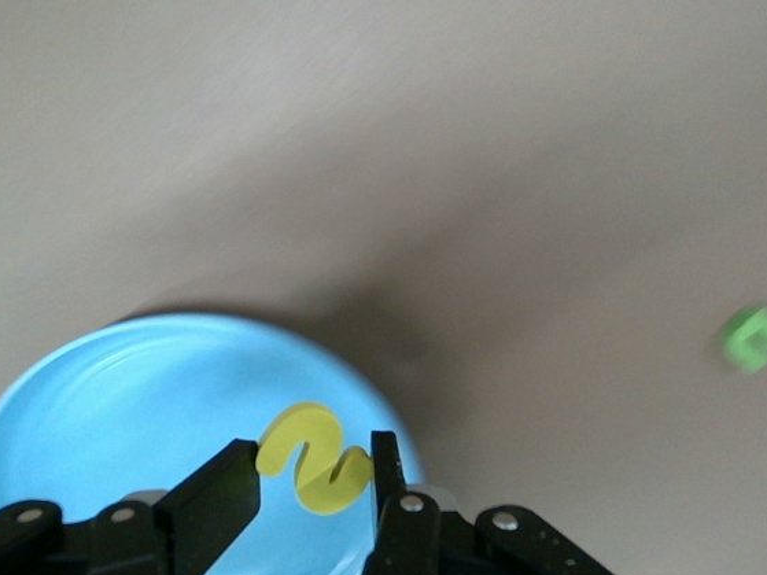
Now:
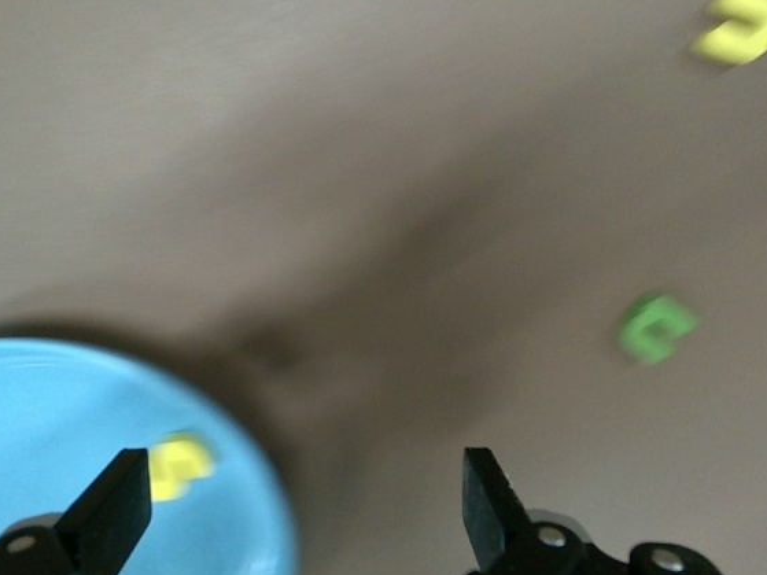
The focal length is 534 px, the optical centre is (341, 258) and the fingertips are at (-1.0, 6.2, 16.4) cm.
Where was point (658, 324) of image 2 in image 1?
[759, 334]
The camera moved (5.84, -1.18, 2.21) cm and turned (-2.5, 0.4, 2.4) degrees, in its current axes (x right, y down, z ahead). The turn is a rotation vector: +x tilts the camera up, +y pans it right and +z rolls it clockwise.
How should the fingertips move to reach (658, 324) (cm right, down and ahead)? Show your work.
Match in image 1: (759, 334)
Lens distortion: small
Corrected for the turn = (759, 334) rotated by (2.5, -0.4, -2.4) degrees = (753, 293)
Disparity in x = 753 - 658 = 95 px
Pixels from centre = 753 - 341 = 412 px
Depth = (focal length · move right - pixels from centre · move ahead) / disparity = (534 · 5.84 - 412 · 2.21) / 95 = (3118.56 - 910.52) / 95 = 2208.04 / 95 = 23.2 cm
Right of the camera ≈ 13.9 cm
Down from the camera ≈ 2.9 cm
From the fingertips = (right, down, depth) - fingertips = (13.9, 2.9, 23.2) - (-1.0, 6.2, 16.4) = (14.9, -3.3, 6.8) cm
Between the fingers? no
